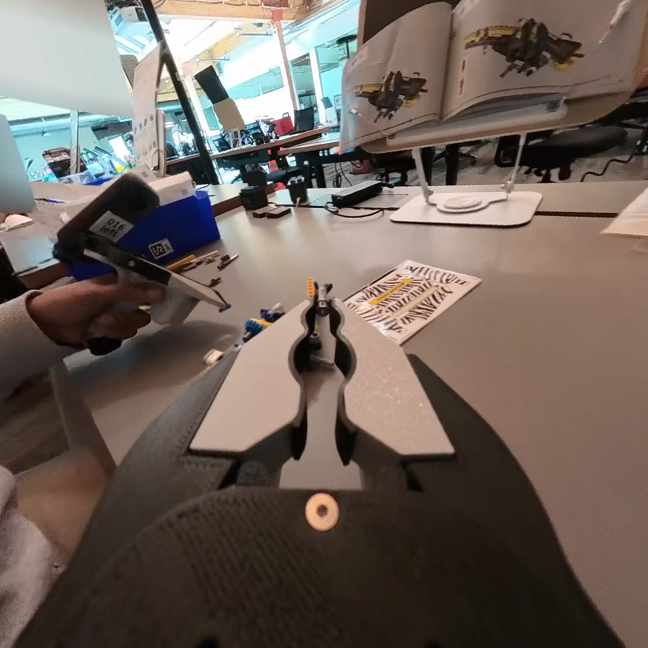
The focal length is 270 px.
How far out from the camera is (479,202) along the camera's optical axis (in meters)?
0.480

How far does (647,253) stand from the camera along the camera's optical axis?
0.293 meters

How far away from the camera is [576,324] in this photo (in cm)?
23.5

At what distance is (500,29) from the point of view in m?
0.298

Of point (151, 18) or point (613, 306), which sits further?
point (151, 18)

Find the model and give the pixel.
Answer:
[263, 321]

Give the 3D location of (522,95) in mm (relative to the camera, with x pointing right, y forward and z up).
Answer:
(225, 309, 260)

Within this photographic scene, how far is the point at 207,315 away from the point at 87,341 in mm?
128

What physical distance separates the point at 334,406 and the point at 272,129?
3.146m

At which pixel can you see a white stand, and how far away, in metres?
(466, 207), 0.477 metres

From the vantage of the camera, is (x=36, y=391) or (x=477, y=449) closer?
(x=477, y=449)

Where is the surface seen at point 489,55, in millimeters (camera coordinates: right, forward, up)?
(187, 306, 303)

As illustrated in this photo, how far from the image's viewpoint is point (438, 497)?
56 millimetres

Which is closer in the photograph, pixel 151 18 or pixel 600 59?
pixel 600 59

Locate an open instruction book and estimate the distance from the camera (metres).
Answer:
[491, 70], 0.308 metres

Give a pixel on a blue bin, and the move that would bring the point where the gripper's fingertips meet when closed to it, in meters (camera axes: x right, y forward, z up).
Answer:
[175, 227], offset (-0.307, 0.411, 0.185)

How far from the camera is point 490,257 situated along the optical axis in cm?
34.9

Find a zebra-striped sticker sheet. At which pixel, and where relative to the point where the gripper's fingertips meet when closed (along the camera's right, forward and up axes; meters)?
(412, 301), offset (0.100, 0.155, 0.011)

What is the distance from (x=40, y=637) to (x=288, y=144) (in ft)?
10.006

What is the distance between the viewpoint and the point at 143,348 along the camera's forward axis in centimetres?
33.4

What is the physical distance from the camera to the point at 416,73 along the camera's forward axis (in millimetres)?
356

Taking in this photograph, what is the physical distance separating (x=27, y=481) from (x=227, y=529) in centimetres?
36.9
